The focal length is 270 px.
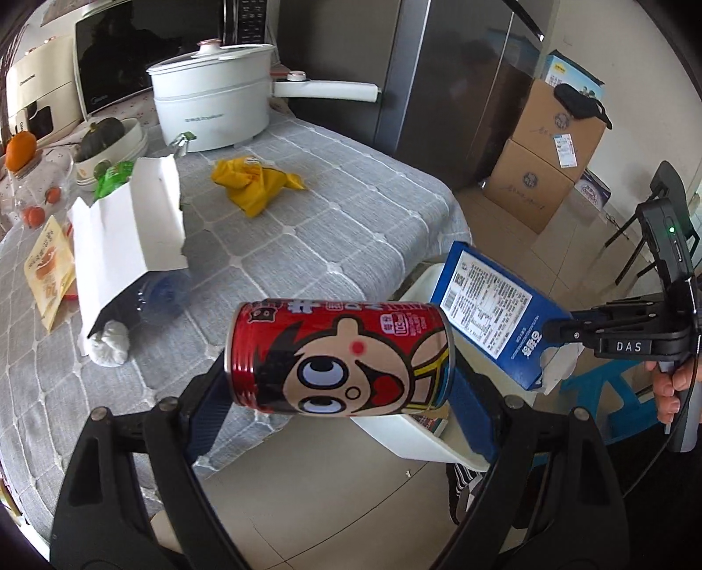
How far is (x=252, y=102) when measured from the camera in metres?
0.364

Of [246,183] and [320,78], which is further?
[320,78]

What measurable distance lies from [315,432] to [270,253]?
0.349 meters

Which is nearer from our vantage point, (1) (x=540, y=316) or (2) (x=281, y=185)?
(1) (x=540, y=316)

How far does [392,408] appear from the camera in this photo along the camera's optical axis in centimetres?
9.3

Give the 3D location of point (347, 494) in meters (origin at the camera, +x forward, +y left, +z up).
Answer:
(0.365, -0.013, -0.389)

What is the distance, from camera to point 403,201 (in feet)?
1.147

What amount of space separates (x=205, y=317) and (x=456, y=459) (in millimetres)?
282

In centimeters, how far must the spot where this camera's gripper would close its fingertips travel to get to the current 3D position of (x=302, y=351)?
4.6

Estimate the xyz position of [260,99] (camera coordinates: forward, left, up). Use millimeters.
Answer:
(377, 137, 305)

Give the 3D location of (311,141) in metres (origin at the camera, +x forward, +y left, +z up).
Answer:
(0.438, 0.051, 0.240)

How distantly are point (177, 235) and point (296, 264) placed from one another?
120 mm

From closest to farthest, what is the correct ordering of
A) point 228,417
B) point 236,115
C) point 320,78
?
1. point 228,417
2. point 236,115
3. point 320,78

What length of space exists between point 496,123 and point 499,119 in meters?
0.024

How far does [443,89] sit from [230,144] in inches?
19.11

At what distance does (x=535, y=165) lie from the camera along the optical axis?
781mm

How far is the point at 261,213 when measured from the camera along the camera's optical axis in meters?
0.310

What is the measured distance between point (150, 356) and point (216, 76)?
0.378 m

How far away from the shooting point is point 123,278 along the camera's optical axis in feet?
0.512

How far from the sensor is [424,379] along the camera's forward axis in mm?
89

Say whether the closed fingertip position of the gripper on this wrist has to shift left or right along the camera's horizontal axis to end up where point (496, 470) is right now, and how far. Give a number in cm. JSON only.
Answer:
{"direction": "right", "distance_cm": 3.7}

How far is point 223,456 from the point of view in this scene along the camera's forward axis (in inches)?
6.91

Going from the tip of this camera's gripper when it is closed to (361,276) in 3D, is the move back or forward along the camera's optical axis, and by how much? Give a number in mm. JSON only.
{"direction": "forward", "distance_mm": 134}

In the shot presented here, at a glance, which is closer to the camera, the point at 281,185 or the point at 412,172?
the point at 281,185

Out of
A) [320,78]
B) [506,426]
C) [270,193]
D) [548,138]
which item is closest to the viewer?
[506,426]

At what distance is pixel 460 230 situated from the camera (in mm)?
403

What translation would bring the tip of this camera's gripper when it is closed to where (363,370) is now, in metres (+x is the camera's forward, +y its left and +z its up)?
(-0.043, -0.008, 0.003)
